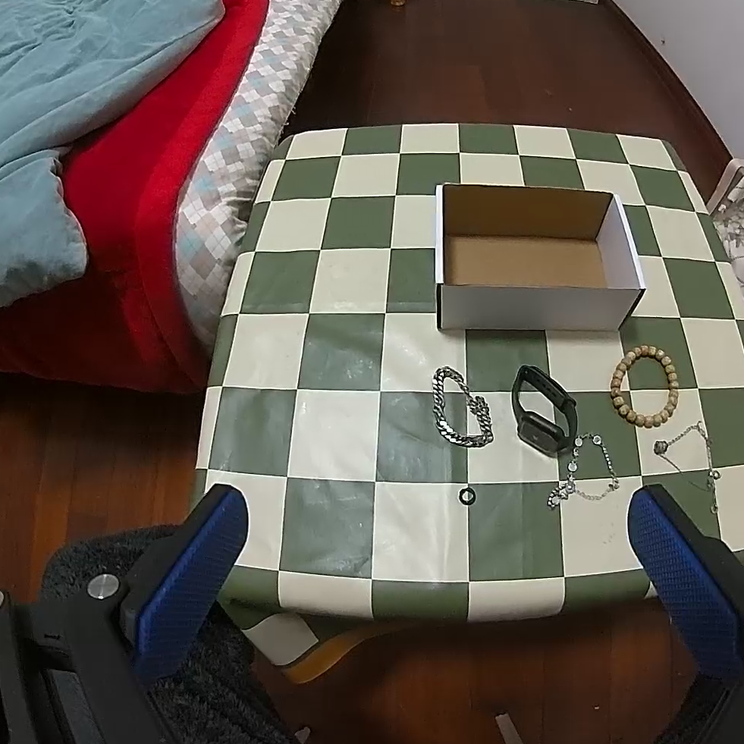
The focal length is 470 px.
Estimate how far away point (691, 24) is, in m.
1.140
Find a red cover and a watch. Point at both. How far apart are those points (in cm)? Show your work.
Red cover: pixel (113, 324), depth ≈ 53.6 cm
Watch: pixel (543, 434), depth ≈ 35.0 cm
Difference in the image plane ≈ 54.2 cm
Depth difference = 53.6 - 35.0 = 18.6 cm
Straight-line distance = √(difference in the image plane² + depth difference²) = √(54.2² + 18.6²) = 57.3 cm
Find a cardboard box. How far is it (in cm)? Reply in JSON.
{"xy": [522, 255], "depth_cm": 46.4}
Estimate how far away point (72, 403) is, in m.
0.840
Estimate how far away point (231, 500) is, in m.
0.099
